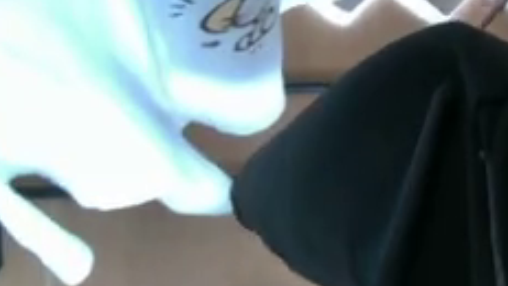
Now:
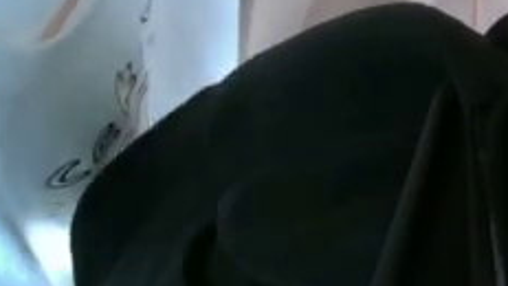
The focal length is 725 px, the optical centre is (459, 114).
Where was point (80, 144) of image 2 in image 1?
out of view
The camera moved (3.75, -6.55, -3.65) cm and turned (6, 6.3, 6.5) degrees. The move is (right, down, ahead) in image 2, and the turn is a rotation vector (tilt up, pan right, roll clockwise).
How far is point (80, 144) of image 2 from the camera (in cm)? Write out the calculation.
In image 1: out of view, so can't triangulate
Estimated depth ≈ 44.2 cm
